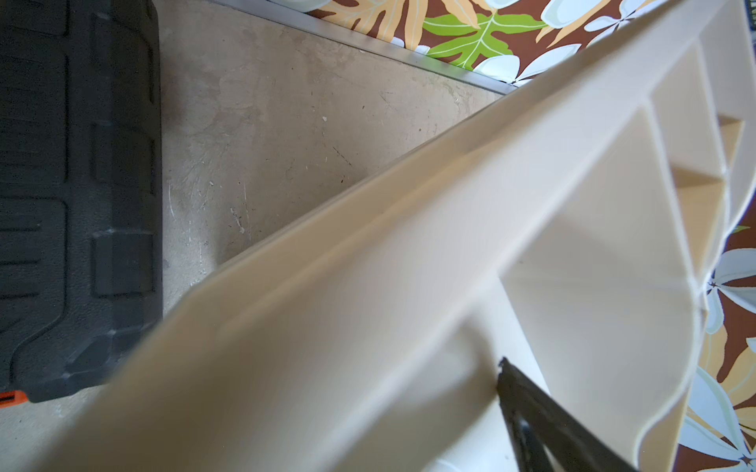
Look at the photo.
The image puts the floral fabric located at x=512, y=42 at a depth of forty-two centimetres.
